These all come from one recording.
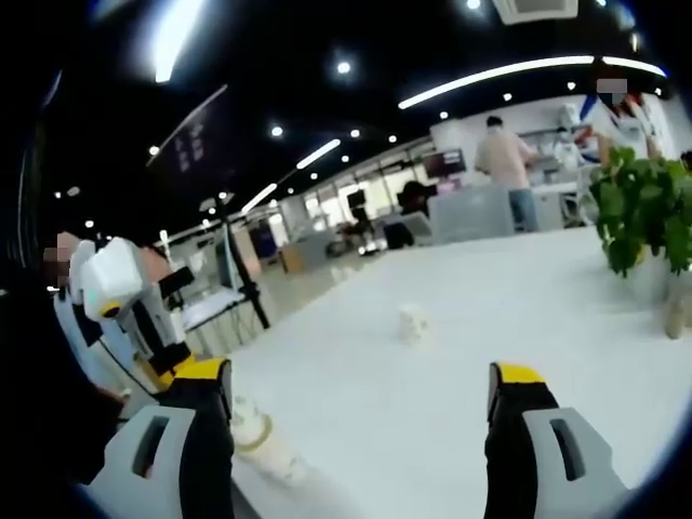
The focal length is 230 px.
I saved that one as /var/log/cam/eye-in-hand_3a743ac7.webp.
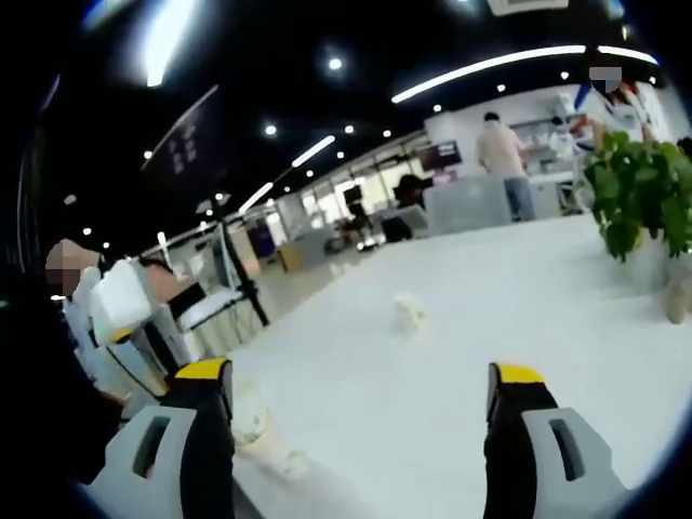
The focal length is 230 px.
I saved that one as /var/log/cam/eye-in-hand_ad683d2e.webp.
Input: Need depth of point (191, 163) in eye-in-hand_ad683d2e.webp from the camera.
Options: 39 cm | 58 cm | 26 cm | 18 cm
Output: 58 cm
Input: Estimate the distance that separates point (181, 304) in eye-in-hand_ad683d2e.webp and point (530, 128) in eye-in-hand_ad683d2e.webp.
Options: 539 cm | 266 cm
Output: 539 cm
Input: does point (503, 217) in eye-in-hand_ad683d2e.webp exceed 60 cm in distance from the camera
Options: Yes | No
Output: Yes
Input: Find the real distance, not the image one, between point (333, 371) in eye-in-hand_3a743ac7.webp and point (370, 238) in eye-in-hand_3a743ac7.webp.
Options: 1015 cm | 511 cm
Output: 511 cm
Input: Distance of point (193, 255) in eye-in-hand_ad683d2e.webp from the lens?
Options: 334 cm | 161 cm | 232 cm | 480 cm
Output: 480 cm
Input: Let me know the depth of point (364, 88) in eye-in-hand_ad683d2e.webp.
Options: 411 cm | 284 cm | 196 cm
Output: 284 cm
